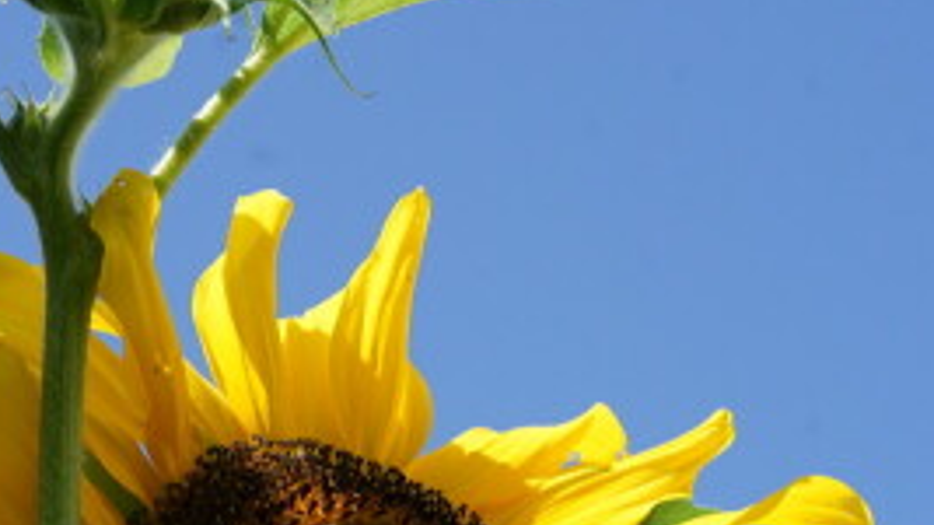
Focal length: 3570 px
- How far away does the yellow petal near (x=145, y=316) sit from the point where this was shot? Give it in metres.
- It's roughly 0.662m from the lens.
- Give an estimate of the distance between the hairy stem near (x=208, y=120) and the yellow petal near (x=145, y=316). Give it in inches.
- Best guess: 2.0in.
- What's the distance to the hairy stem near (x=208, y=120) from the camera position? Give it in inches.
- Its depth is about 24.5in.
